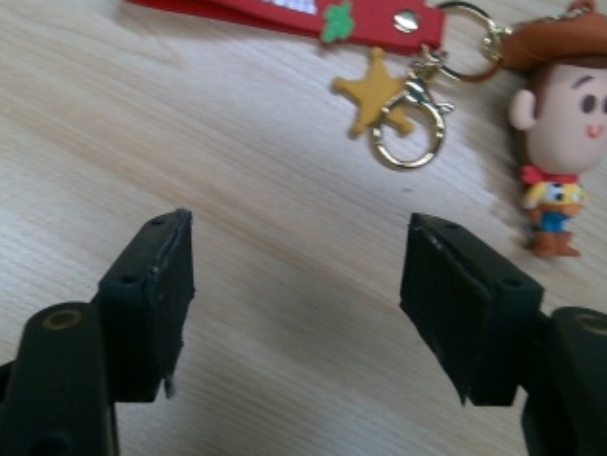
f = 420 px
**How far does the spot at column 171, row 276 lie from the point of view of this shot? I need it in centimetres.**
8.0

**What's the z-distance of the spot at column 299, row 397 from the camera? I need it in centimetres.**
13.2

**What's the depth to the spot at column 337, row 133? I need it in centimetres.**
13.8

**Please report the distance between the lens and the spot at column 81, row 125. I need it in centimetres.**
12.6

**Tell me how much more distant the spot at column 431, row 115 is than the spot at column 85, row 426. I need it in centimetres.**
9.8

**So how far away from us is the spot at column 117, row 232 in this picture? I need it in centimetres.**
12.6

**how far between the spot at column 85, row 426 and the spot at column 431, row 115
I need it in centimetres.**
13.3

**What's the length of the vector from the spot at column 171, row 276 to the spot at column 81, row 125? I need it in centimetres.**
7.7

